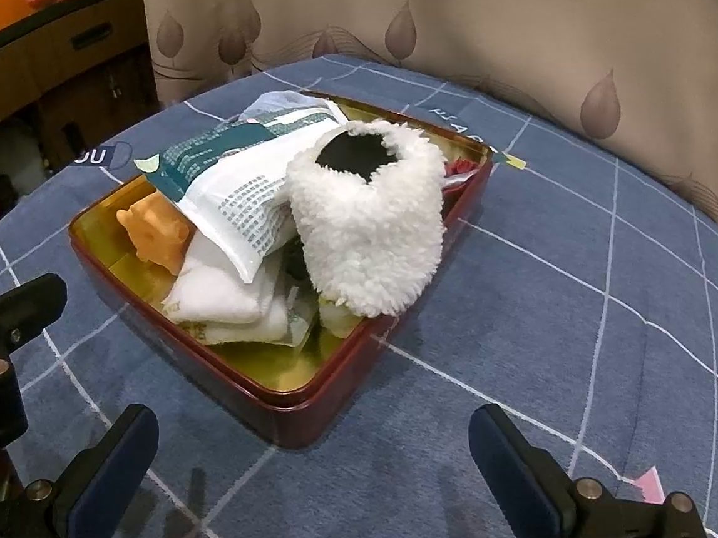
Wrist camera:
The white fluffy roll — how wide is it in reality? About 5.5 centimetres
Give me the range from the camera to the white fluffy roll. About 12.7 centimetres
